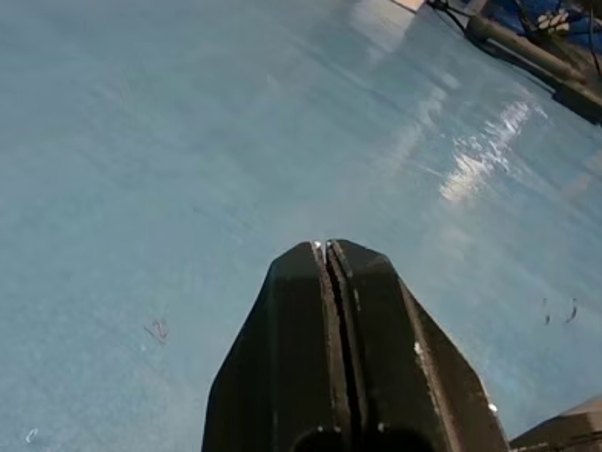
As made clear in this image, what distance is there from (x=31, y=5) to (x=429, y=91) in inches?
16.70

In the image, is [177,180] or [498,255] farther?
[498,255]

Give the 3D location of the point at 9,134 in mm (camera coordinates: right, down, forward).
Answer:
(-152, -47, 303)

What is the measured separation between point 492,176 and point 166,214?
13.89 inches

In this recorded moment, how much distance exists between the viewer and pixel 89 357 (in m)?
0.22

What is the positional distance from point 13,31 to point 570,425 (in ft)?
1.26

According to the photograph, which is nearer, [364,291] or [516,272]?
[364,291]

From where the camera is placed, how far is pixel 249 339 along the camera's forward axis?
7.7 centimetres

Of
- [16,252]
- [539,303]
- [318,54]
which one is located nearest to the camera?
[16,252]

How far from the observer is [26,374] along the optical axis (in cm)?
20.7

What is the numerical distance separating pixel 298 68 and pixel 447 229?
0.717 ft

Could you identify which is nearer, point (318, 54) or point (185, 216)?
point (185, 216)

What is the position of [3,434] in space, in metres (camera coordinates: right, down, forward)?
(-0.094, 0.066, 0.189)

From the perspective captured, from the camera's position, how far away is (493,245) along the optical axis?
0.46 metres

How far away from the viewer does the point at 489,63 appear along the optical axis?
0.91m

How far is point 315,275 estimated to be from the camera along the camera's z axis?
8.4 cm

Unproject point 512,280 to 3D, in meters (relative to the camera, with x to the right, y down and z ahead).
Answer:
(0.147, 0.038, 0.435)

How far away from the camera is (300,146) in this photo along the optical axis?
435 millimetres

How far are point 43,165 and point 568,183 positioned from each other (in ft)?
1.78

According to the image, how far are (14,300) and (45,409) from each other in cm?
4.9

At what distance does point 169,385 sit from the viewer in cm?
23.1

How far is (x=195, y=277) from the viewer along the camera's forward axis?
0.922 feet

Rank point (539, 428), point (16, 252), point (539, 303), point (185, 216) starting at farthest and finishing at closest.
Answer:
point (539, 303) → point (185, 216) → point (16, 252) → point (539, 428)
